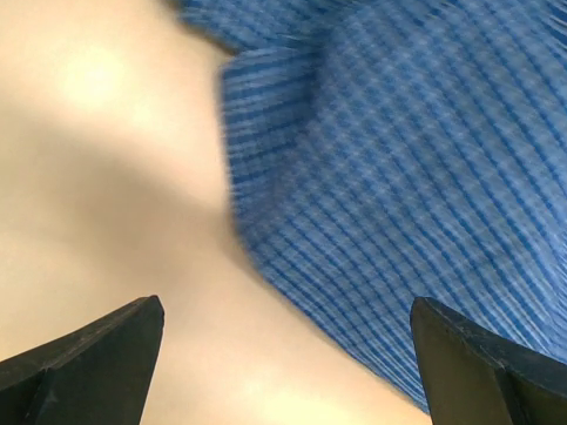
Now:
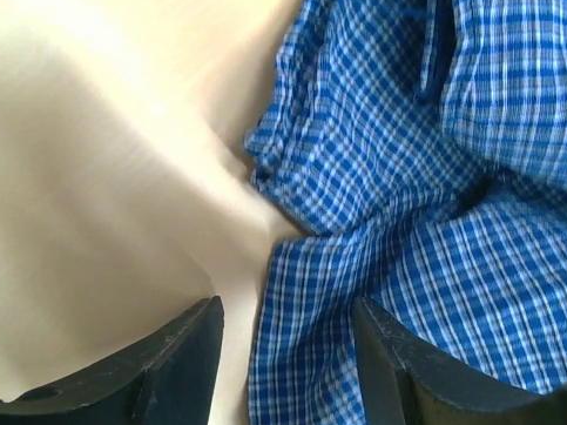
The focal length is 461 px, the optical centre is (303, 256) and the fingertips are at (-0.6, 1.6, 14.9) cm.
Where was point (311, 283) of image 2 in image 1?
[252, 92]
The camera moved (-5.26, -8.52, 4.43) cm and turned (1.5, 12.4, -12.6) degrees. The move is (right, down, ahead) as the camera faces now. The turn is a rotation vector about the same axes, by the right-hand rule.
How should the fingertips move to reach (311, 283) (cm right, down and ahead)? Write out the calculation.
Match in image 1: (252, 92)
Lens distortion: small
Corrected for the turn = (252, 92) rotated by (-1.5, -12.4, 12.6) degrees = (187, 81)
Shift in y = 81 - 283 = -202 px
Pixels from centre = 81 - 256 = -175 px
Depth = (focal length · move down - pixels from centre · move ahead) / shift = (461 · (-8.52) - (-175) · 4.43) / (-202) = (-3927.72 - (-775.25)) / (-202) = -3152.47 / (-202) = 15.6 cm
Right of the camera = (x - centre x) · depth / focal length = (311 - 303) · 15.6 / 461 = 0.3 cm
Down from the camera = (y - centre y) · depth / focal length = (283 - 256) · 15.6 / 461 = 0.9 cm
From the fingertips = (right, down, depth) - fingertips = (0.3, 0.9, 15.6) - (-0.6, 1.6, 14.9) = (0.9, -0.7, 0.7) cm
Is that point where the fingertips would close? maybe
